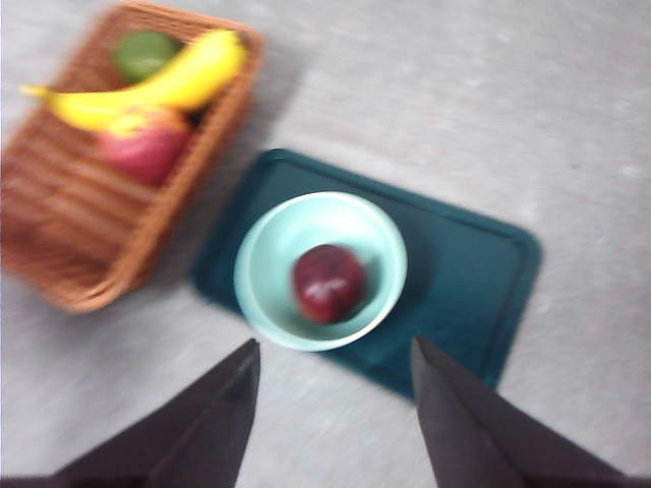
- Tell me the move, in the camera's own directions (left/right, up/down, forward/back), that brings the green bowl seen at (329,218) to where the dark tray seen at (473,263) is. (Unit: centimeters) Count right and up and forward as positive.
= [+11.6, -3.7, -0.6]
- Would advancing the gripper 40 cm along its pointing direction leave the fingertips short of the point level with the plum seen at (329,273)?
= no
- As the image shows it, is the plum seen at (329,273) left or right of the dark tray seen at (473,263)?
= left
